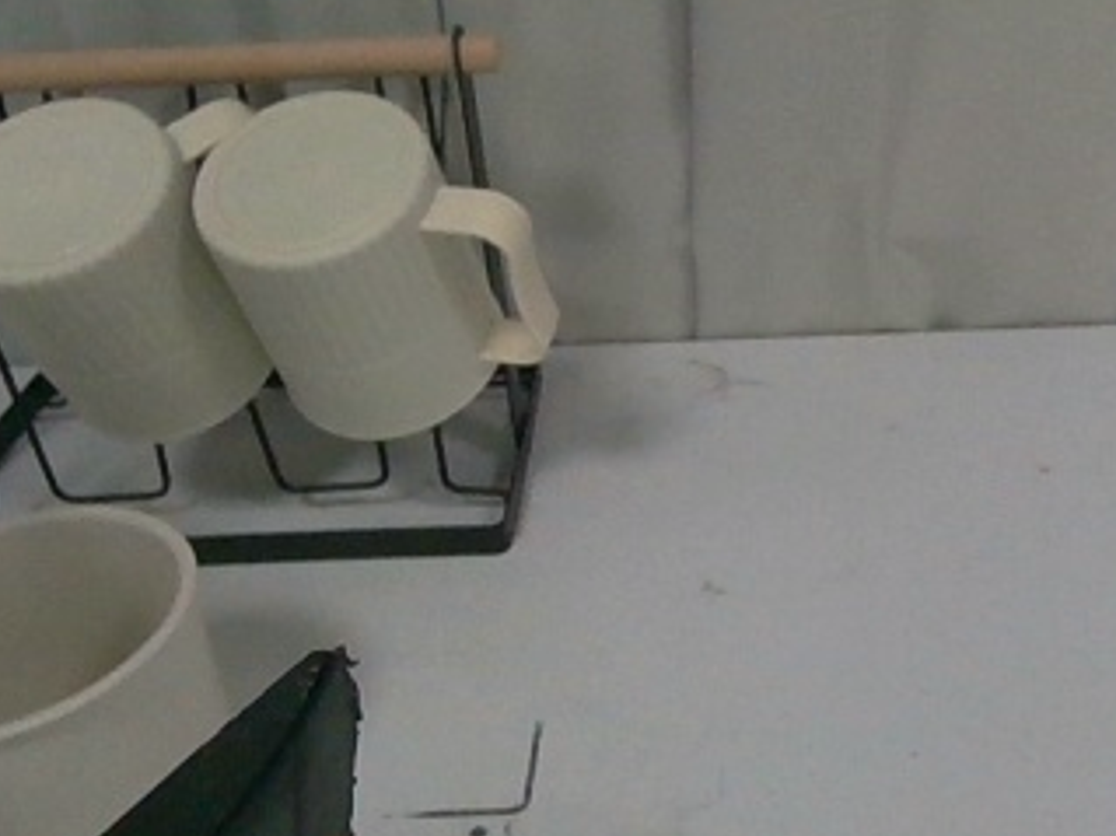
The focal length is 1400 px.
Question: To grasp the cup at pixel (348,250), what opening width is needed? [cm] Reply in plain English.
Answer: About 8.5 centimeters.

